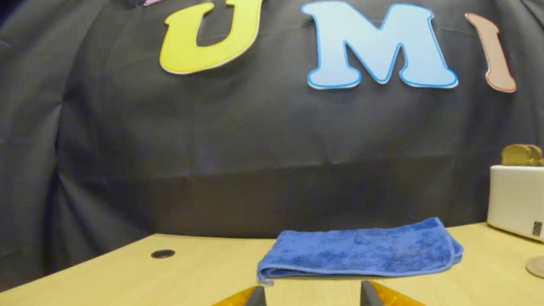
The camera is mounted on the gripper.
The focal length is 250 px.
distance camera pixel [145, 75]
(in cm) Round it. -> around 66cm
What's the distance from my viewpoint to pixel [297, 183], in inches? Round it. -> around 22in
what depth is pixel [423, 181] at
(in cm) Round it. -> around 50cm
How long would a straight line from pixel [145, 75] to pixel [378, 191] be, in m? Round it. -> around 0.76m
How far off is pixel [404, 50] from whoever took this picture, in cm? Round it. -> around 53cm
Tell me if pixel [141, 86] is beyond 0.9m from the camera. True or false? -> false
